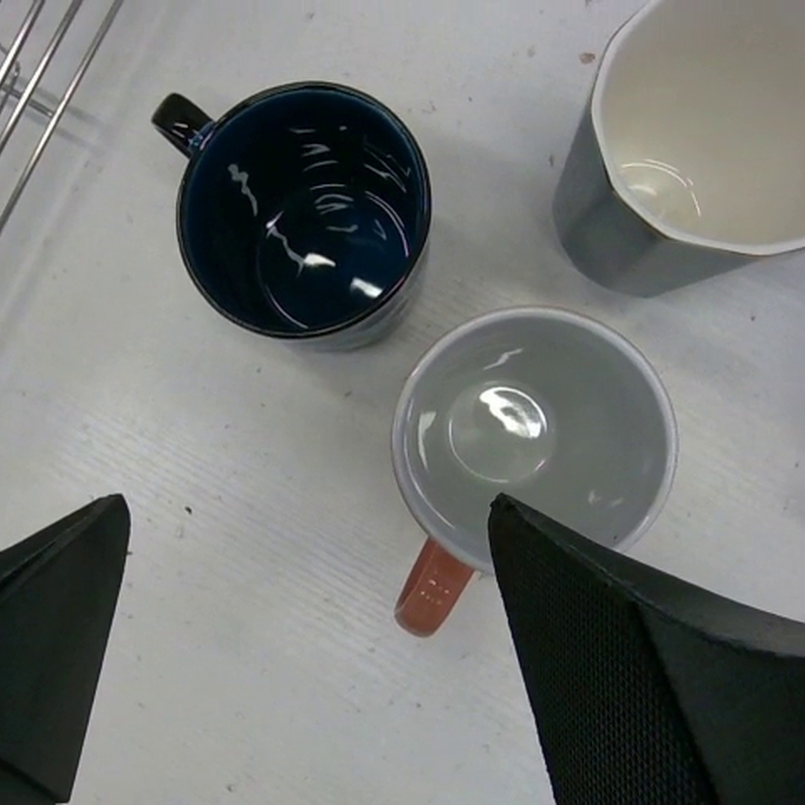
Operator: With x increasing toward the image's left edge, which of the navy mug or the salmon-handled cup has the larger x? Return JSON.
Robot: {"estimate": "the navy mug"}
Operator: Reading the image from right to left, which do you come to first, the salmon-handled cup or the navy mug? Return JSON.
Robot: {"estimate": "the salmon-handled cup"}
